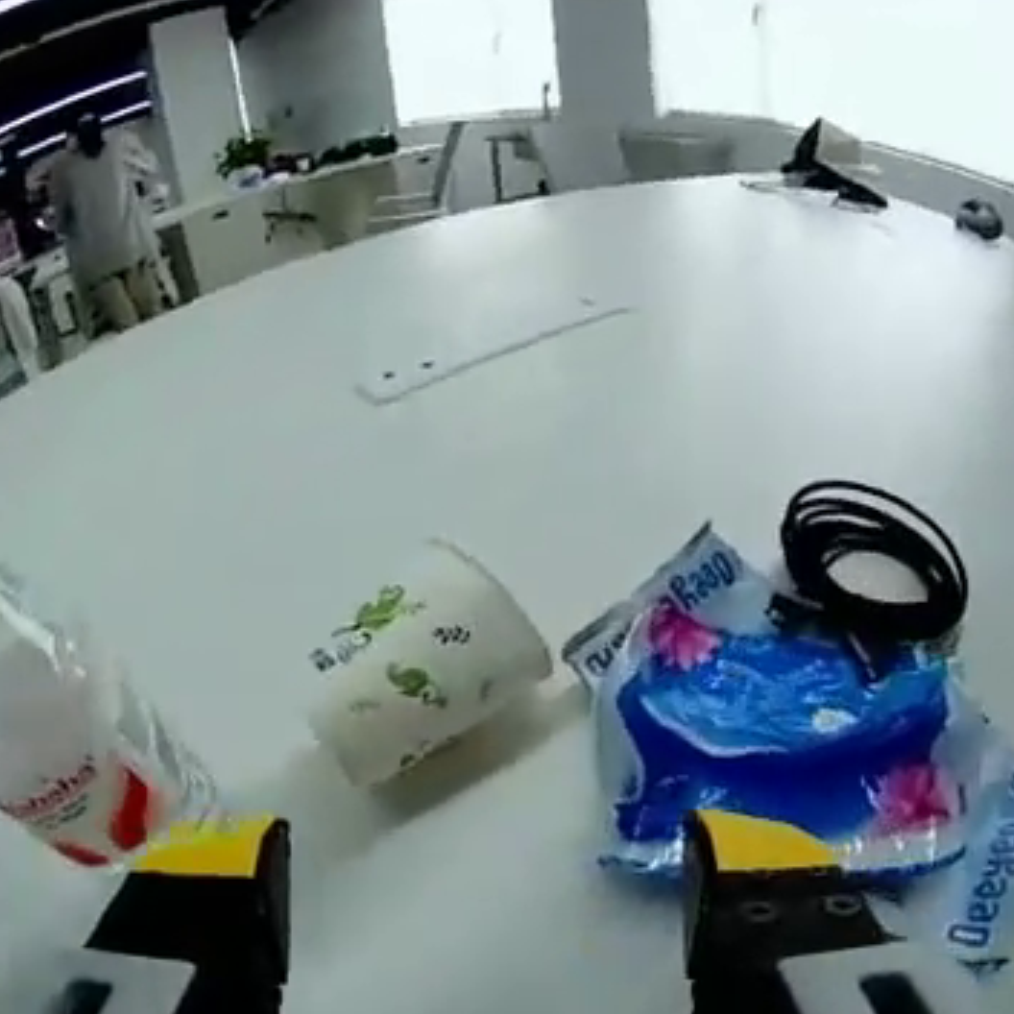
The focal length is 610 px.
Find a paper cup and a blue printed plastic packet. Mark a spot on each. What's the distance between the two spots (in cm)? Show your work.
Paper cup: pixel (442, 643), depth: about 20.3 cm
Blue printed plastic packet: pixel (730, 712), depth: about 19.5 cm
Difference in the image plane: about 10.3 cm
Depth difference = 20.3 - 19.5 = 0.8 cm
Straight-line distance = sqrt(difference in the image plane^2 + depth difference^2) = sqrt(10.3^2 + 0.8^2) = 10.3 cm
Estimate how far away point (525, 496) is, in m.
0.35
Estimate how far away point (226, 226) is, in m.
2.60
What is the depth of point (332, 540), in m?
0.34
